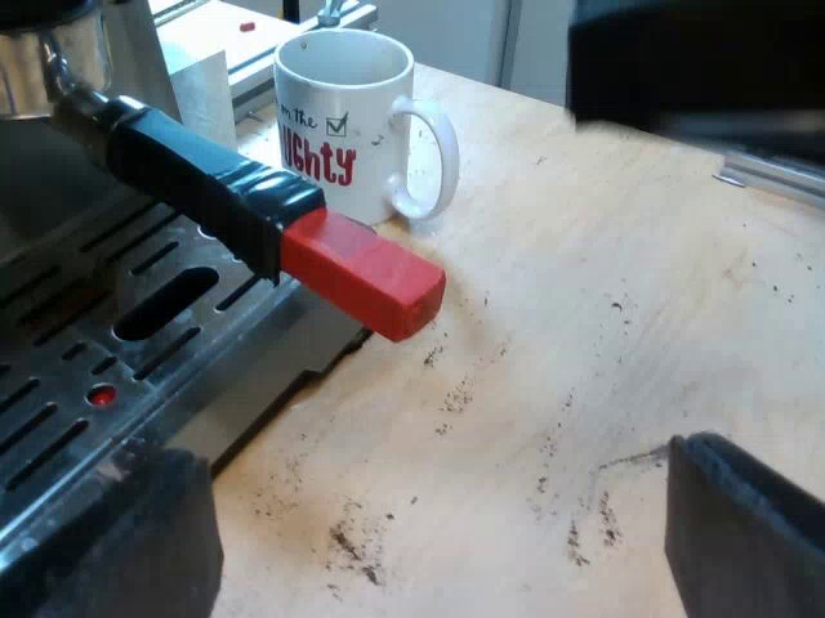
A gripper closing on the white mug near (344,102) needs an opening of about 102 mm.
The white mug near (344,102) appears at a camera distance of 433 mm.
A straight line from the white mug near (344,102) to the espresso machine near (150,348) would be 186 mm long.
